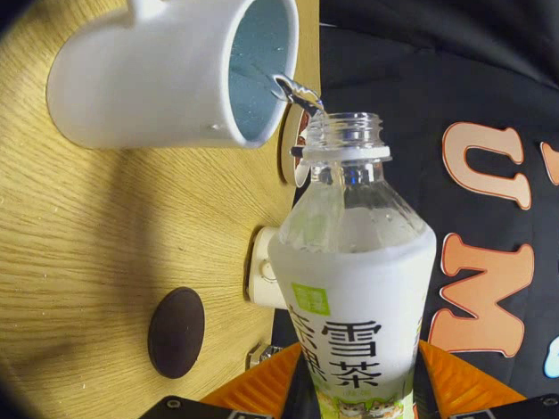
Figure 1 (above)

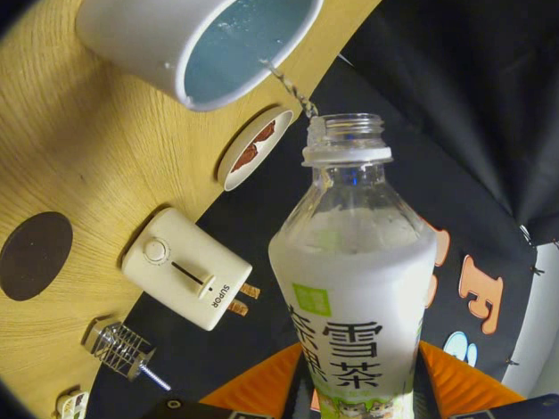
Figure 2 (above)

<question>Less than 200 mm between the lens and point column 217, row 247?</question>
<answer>No.</answer>
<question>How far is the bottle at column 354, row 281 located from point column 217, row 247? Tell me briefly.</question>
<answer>~331 mm</answer>
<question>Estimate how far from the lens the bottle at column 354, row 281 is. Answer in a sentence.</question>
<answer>It's 75 mm away.</answer>
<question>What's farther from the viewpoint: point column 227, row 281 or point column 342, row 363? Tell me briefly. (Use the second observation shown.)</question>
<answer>Point column 227, row 281, by depth.</answer>
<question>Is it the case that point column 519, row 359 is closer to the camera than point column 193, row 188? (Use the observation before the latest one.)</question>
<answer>No.</answer>
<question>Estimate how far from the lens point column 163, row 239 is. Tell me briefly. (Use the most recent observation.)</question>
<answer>Estimated at 358 mm.</answer>
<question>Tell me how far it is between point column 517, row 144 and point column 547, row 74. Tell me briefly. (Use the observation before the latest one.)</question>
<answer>Somewhere around 463 mm.</answer>
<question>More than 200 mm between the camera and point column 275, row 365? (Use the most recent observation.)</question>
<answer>No.</answer>
